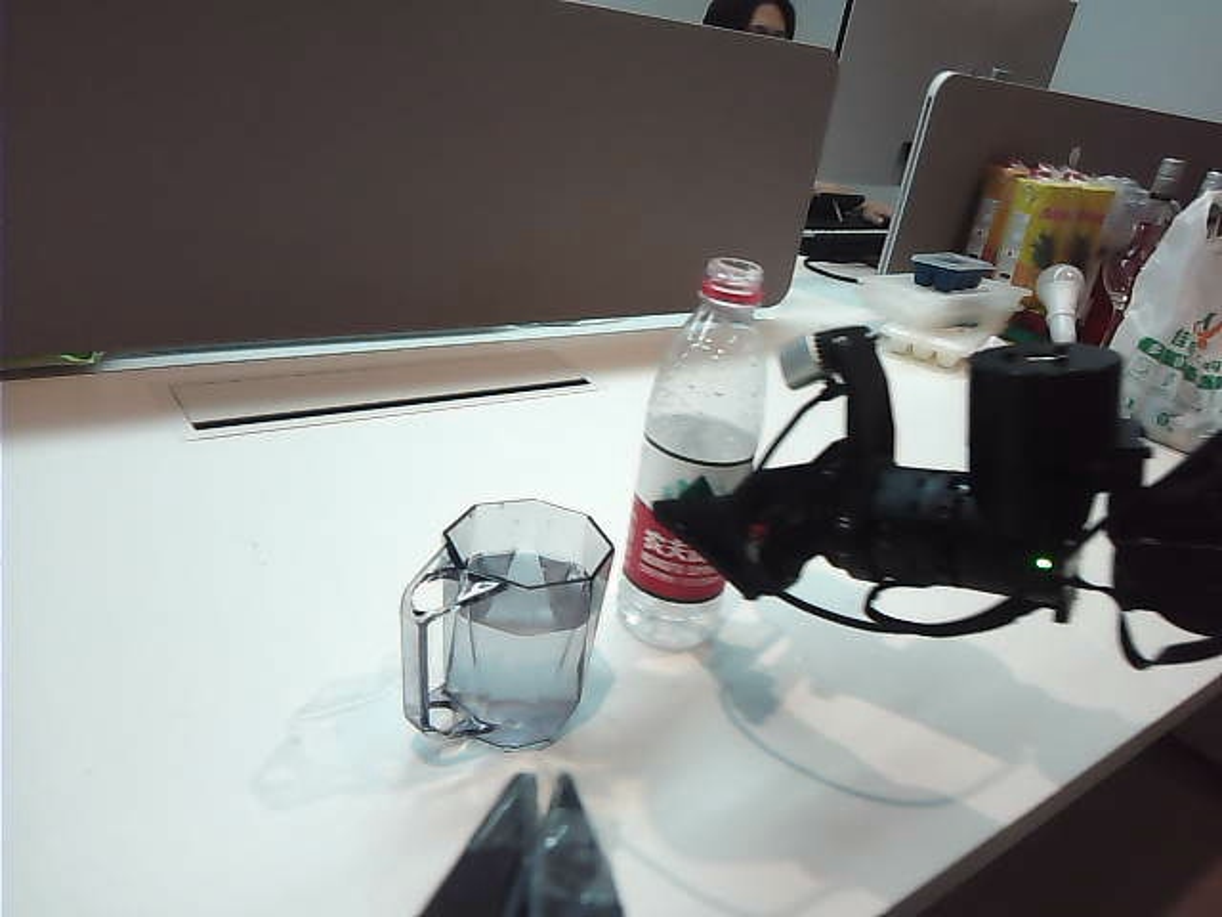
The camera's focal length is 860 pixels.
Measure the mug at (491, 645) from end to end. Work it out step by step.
Actual size ≈ 12.1 cm
Edge pixels: (470, 736), (525, 500)
Size in pixels = √((525 - 470)² + (736 - 500)²) = 242 px
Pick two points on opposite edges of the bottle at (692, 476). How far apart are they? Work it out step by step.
Actual size ≈ 23.3 cm
Edge pixels: (658, 647), (736, 259)
Size in pixels = √((736 - 658)² + (647 - 259)²) = 396 px
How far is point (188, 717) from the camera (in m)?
0.427
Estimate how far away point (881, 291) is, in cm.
119.3
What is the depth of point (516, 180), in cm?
89.7
